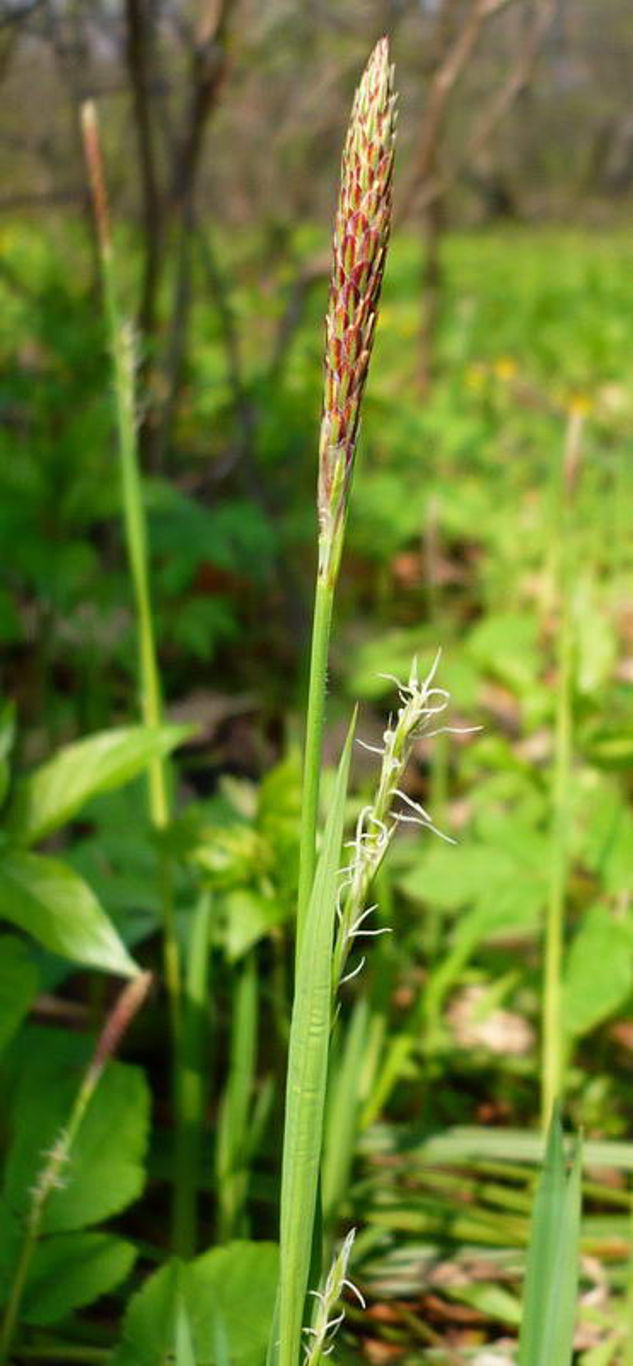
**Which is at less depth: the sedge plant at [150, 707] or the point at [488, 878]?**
The sedge plant at [150, 707] is nearer.

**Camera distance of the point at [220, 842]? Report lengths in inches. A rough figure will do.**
It's about 13 in away.

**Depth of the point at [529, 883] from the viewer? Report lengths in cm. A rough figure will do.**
It's about 37 cm away.

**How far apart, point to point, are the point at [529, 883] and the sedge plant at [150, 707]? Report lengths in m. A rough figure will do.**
My estimate is 0.09 m.

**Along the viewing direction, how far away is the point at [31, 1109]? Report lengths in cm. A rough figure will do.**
The depth is 30 cm.

